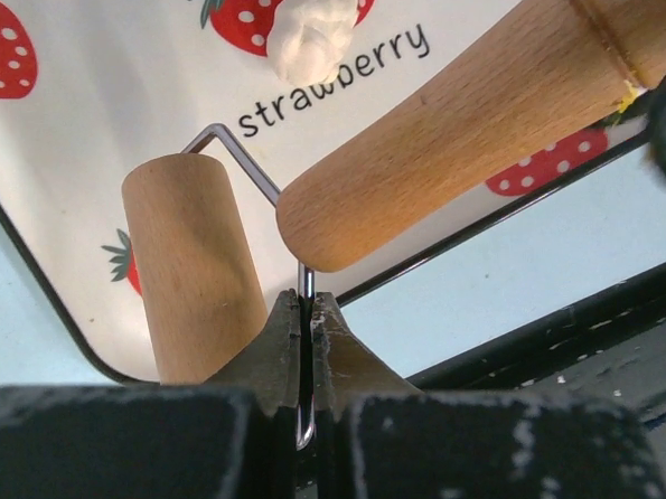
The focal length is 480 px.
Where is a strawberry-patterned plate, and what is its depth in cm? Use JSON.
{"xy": [76, 71], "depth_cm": 23.5}
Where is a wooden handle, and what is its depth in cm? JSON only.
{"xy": [597, 33], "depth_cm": 8.8}
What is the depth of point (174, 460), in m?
0.032
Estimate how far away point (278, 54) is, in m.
0.220
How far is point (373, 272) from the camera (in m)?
0.262
